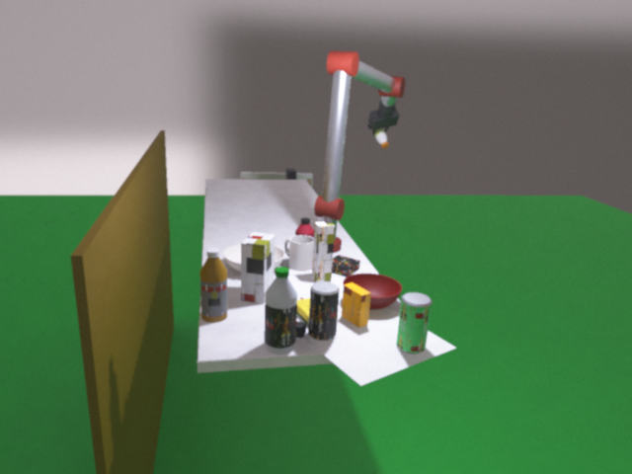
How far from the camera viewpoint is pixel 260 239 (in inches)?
50.67

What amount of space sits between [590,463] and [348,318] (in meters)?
1.462

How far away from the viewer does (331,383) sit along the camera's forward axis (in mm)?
2418

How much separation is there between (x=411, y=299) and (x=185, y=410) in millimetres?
1482

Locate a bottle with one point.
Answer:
(280, 314)

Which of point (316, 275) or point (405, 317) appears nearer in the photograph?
point (405, 317)

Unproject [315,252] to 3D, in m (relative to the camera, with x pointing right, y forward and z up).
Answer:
(-0.001, 1.423, -0.044)

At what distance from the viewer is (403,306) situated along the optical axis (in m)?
1.084

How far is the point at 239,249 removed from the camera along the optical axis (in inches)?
61.49

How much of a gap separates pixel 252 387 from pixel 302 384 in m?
0.240

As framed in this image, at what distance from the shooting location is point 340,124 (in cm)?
157.4

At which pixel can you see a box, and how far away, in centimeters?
[355, 304], 119.7 centimeters

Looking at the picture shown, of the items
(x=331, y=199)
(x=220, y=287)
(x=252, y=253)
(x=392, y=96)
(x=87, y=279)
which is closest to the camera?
(x=87, y=279)

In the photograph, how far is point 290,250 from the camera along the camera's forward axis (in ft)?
4.954

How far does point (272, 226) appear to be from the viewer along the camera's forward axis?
1913mm

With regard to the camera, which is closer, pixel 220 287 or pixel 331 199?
pixel 220 287

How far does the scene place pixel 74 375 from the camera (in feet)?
7.789

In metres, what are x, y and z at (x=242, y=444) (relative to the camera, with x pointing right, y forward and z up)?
(-0.295, 2.002, -0.834)

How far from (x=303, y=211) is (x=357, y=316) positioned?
38.90 inches
